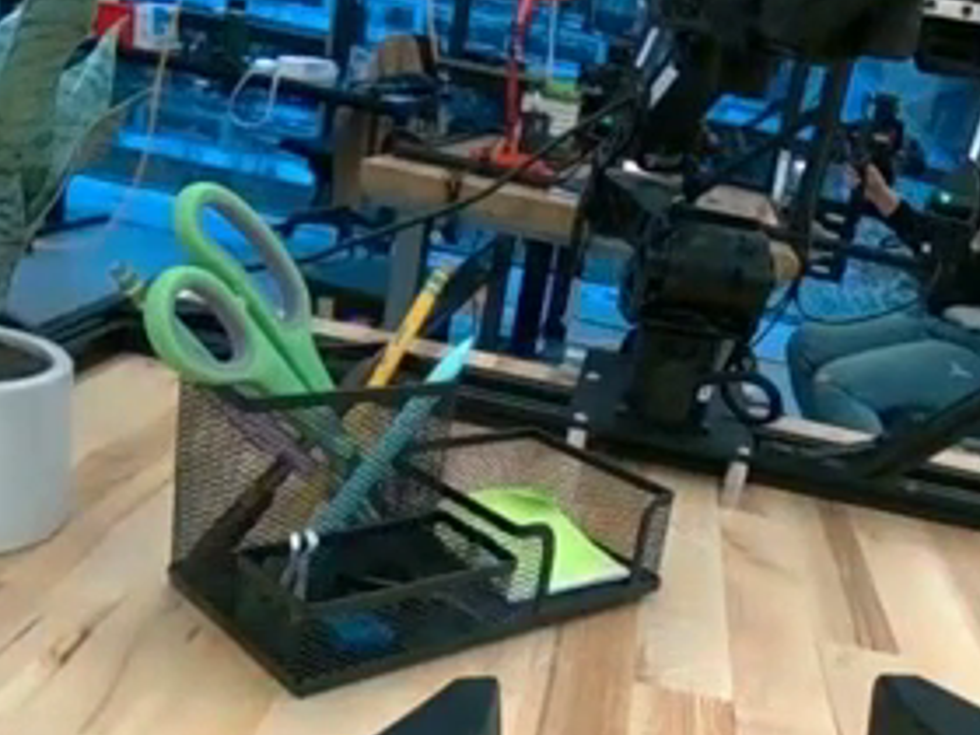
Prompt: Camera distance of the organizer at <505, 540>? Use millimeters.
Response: 528

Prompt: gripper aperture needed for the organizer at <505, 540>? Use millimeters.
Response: 115

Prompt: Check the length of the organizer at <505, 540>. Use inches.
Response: 9.1

